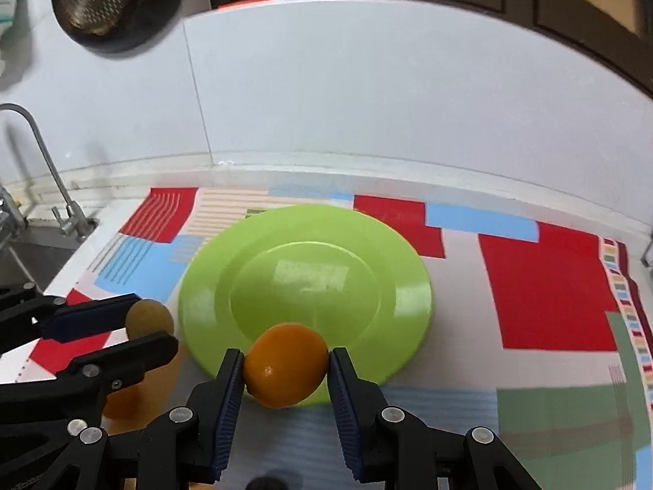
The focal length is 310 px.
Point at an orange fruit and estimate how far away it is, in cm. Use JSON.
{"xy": [285, 366], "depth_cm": 10.3}
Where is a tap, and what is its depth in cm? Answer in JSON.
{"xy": [76, 221], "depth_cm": 39.2}
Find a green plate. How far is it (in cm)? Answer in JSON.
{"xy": [330, 269], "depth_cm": 28.5}
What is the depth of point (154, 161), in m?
0.40
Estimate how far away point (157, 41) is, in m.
0.27
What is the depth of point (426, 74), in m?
0.24
